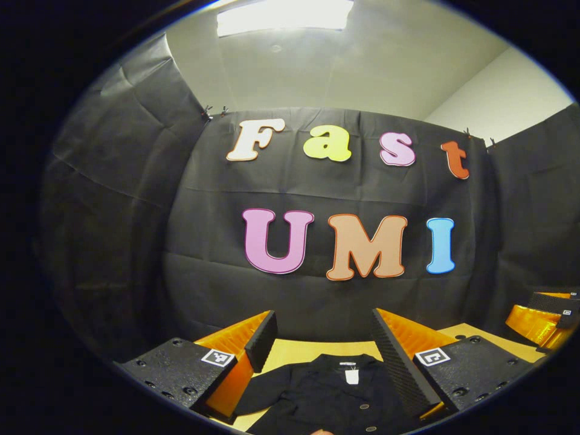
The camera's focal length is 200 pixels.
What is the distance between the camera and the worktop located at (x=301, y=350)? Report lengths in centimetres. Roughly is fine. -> 54 cm.
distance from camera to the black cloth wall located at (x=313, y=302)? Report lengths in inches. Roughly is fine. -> 27 in.
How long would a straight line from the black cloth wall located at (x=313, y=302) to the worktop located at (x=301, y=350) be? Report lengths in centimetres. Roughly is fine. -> 23 cm.
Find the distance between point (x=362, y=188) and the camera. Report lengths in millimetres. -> 744 mm.
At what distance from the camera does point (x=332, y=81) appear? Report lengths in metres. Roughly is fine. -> 1.53 m.
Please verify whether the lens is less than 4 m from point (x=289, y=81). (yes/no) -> Yes.
